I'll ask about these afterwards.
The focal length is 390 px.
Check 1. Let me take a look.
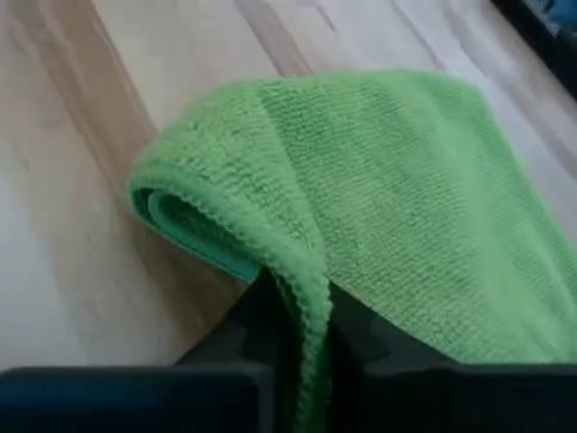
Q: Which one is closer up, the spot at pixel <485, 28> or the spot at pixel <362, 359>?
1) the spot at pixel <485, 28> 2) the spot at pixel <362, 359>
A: 2
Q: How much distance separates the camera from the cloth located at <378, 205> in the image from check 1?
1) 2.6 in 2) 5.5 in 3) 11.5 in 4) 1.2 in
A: 2
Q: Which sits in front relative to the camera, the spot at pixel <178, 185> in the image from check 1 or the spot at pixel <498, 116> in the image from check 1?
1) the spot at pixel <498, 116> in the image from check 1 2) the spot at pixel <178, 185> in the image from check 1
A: 2
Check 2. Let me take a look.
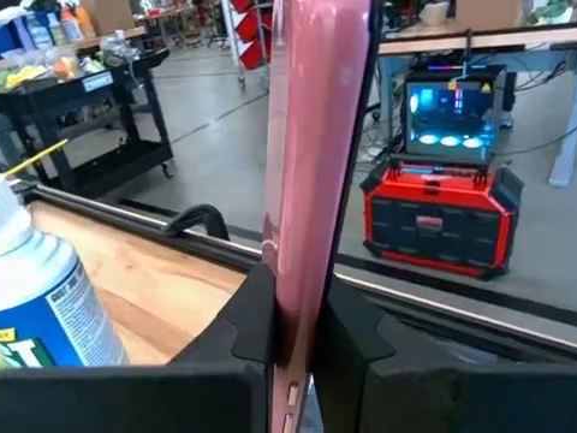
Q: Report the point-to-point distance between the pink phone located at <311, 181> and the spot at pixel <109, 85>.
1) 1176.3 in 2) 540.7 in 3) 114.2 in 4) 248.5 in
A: 3
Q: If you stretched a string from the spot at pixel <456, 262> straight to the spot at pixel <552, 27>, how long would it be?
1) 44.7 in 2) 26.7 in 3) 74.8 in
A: 1
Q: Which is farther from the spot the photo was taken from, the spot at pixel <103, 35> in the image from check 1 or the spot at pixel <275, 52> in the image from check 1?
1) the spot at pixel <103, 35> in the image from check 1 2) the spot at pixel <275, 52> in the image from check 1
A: 2
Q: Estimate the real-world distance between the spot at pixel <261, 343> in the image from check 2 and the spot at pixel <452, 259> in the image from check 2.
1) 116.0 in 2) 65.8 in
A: 2
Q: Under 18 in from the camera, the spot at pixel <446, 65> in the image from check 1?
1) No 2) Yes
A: 2
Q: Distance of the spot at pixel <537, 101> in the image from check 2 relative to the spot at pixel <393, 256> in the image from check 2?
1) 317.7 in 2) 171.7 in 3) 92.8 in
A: 3
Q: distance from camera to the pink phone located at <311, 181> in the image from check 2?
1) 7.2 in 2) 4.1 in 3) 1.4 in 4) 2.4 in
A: 4
